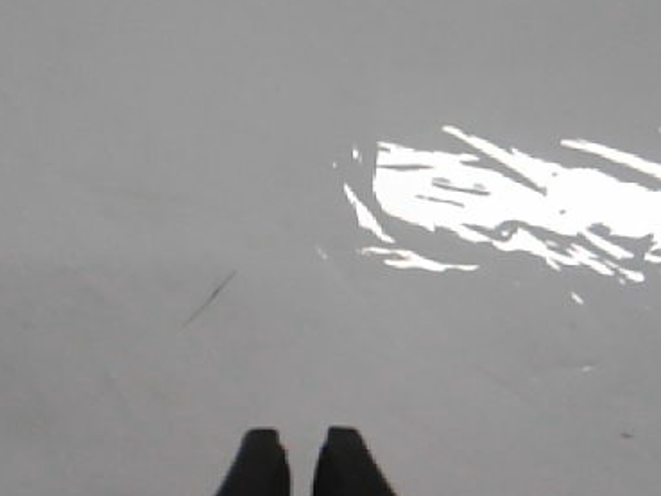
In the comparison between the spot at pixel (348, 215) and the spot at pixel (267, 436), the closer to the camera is the spot at pixel (267, 436).
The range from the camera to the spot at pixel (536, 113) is 230 millimetres.
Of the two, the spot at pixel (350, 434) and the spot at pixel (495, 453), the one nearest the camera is the spot at pixel (350, 434).
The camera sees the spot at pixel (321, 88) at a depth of 230 millimetres.
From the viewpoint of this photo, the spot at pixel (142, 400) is 206 millimetres away.
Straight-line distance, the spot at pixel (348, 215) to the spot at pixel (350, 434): 113 millimetres.
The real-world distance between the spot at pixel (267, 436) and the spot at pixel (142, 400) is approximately 103 millimetres.
